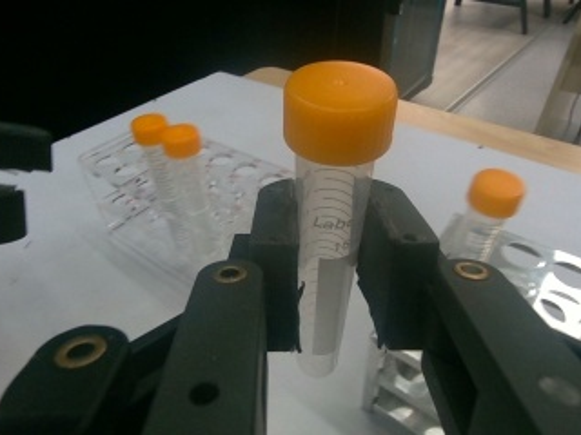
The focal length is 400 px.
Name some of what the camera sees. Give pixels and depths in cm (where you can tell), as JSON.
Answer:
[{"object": "orange-capped tube", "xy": [333, 218], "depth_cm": 7.4}, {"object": "clear plastic tube", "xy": [331, 245]}]

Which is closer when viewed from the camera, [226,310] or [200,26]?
[226,310]

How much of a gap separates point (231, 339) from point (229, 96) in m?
0.524

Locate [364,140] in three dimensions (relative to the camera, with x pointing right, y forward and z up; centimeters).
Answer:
(1.1, 6.0, 1.2)

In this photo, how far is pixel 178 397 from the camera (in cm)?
4.7

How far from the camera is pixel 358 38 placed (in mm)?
1434

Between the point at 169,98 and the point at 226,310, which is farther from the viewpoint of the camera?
the point at 169,98

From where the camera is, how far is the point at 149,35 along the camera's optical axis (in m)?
0.863

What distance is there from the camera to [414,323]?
81 millimetres

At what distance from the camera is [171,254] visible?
12.39 inches

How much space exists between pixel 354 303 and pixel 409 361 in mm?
110

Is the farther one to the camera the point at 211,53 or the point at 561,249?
the point at 211,53

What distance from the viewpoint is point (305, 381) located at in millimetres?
232

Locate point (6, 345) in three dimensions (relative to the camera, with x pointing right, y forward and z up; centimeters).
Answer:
(-18.6, 26.1, -8.4)

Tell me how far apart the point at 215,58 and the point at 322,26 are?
0.484 meters

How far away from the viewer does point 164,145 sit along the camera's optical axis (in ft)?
0.707

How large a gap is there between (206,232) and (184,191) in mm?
28

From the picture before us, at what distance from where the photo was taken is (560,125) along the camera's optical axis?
4.853 ft
